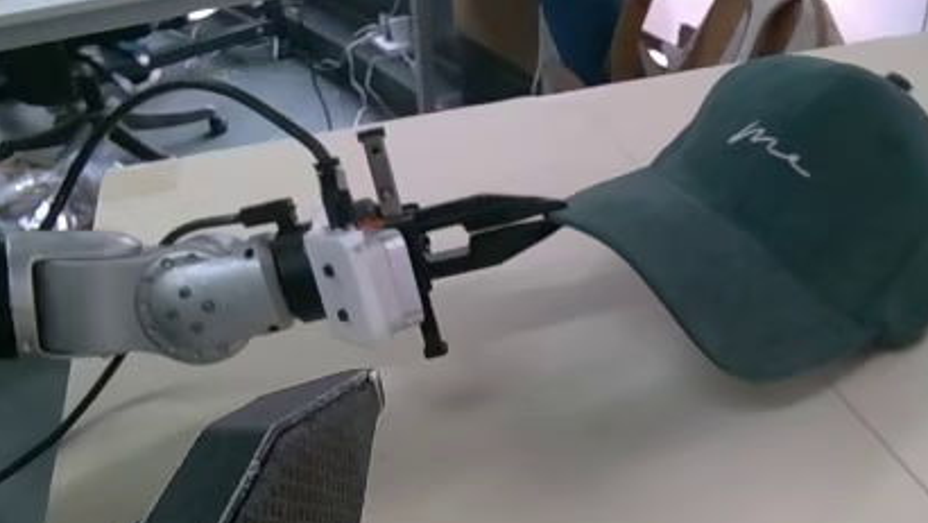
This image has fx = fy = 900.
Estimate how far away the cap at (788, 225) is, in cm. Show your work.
True size ≈ 17.1 cm
Edge pixels: (698, 114), (885, 344)
Size in pixels = √((885 - 698)² + (344 - 114)²) = 296 px
Distance from the camera = focal length · true size / size in pixels = 900 · 17.1 / 296 = 52.0 cm
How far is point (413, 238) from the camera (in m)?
0.42
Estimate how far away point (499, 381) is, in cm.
48.8
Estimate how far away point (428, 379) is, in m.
0.49
